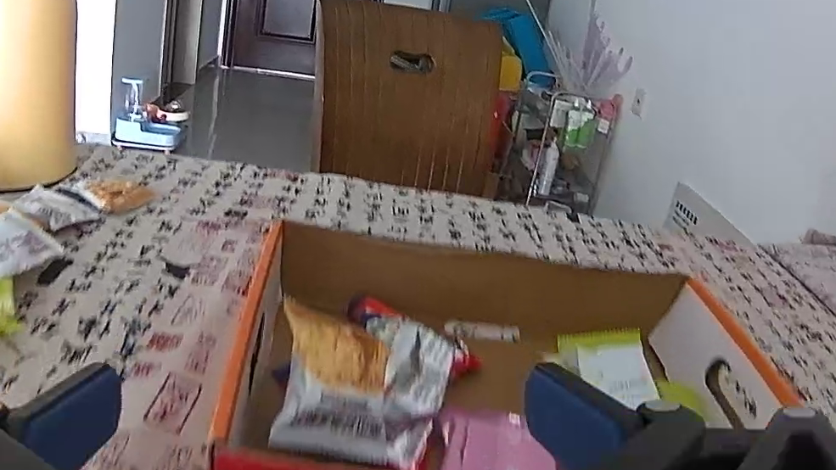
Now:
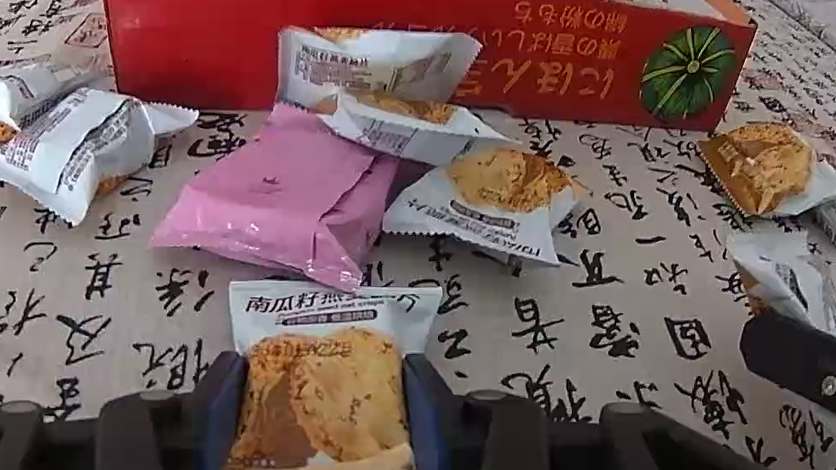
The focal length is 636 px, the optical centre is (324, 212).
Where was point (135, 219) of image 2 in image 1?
out of view
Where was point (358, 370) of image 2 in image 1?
out of view
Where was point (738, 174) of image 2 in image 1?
out of view
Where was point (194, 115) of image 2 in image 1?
out of view
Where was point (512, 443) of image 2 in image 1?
on the gripper
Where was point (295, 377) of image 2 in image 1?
out of view
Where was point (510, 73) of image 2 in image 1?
out of view
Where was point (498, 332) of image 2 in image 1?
out of view
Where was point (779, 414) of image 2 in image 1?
out of view
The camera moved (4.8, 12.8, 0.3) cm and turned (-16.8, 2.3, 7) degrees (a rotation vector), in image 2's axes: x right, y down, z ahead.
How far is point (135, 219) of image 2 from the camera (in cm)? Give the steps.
Match in image 1: out of view, so can't triangulate
Depth by eye ≈ 23.3 cm
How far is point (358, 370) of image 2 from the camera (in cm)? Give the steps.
Match in image 1: out of view, so can't triangulate
Depth by eye ≈ 13.9 cm
